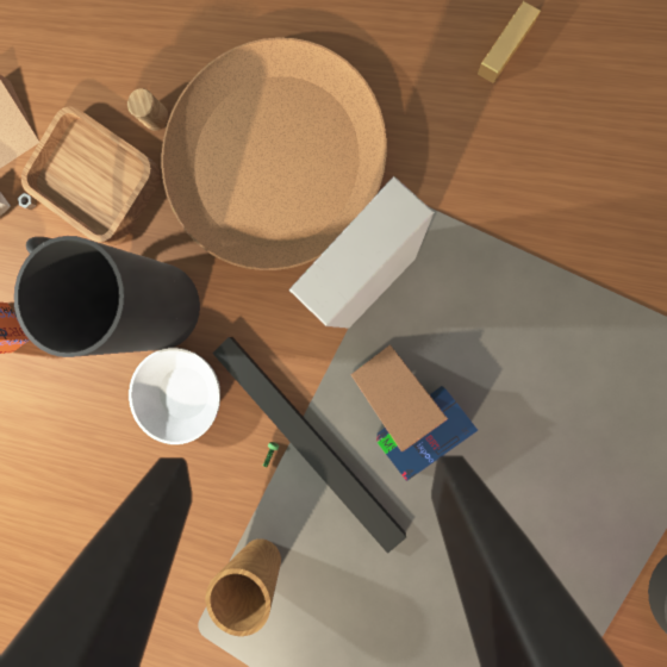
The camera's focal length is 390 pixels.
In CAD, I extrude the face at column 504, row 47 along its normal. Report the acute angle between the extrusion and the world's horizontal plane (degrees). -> 89°
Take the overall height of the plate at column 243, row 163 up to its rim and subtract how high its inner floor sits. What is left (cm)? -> 1.5 centimeters
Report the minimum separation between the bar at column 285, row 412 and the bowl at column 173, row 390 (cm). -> 0.9 centimeters
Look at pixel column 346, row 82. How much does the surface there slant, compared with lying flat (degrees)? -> 32°
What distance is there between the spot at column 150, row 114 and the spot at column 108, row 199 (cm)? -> 8.7 centimeters
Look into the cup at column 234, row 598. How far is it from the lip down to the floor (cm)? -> 5.4 centimeters
